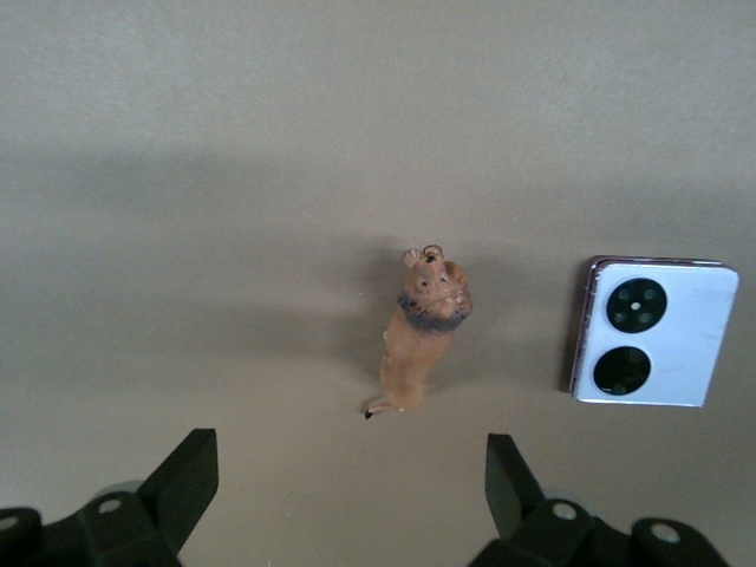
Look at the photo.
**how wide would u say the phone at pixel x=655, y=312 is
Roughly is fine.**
8 cm

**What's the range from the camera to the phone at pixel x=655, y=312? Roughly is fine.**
It's about 24 cm away.

